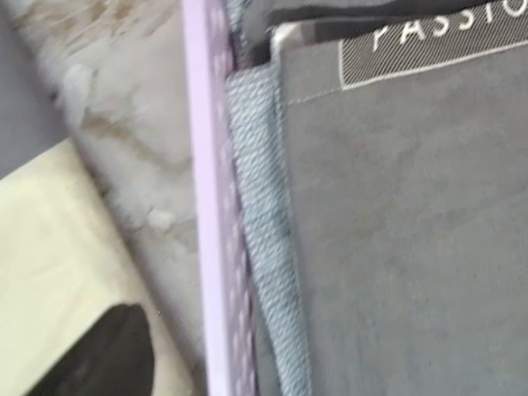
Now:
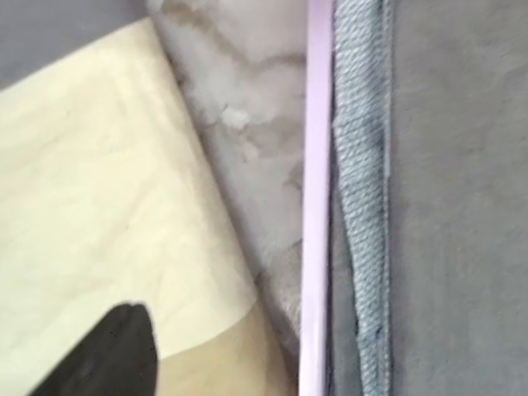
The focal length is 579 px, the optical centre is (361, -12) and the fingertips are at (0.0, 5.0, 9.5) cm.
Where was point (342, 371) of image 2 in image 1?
out of view
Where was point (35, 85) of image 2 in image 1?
out of view
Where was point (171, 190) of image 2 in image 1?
[99, 300]
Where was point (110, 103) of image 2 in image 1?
[35, 226]
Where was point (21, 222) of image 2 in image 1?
out of view
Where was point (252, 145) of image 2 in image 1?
[179, 242]
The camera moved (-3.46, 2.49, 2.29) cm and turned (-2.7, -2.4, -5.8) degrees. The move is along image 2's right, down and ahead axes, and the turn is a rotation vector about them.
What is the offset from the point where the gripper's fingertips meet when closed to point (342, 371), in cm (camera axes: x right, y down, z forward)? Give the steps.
Match in image 1: out of view, so can't triangulate
Estimated depth ≈ 22.3 cm
Right of the camera ≈ -0.7 cm
Down from the camera ≈ 13.8 cm
Offset = (right, down, depth) − fingertips = (-0.7, 13.8, 22.3) − (0.0, 5.0, 9.5) = (-0.7, 8.8, 12.8) cm
Would closing now pinch that exact spot? no
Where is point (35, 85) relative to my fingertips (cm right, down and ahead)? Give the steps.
Match in image 1: out of view, so can't triangulate
Estimated depth ≈ 22.5 cm
Right of the camera ≈ -12.6 cm
Down from the camera ≈ 3.5 cm
Offset = (right, down, depth) − fingertips = (-12.6, 3.5, 22.5) − (0.0, 5.0, 9.5) = (-12.6, -1.5, 13.0) cm
Would closing now pinch that exact spot? no
